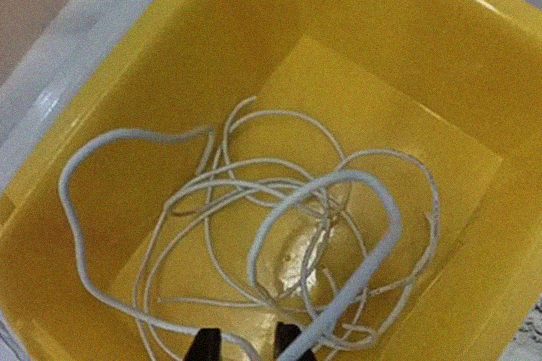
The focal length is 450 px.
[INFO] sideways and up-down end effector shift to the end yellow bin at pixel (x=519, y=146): 0.09 metres right and 0.02 metres up
